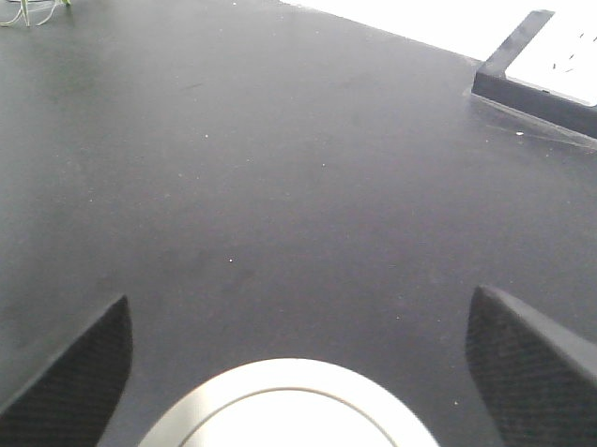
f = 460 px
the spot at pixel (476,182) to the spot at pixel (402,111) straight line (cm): 12.9
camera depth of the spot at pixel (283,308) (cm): 25.2
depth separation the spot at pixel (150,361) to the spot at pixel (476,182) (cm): 11.8
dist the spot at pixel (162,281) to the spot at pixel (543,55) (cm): 39.3
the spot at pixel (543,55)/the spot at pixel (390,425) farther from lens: spot at pixel (543,55)
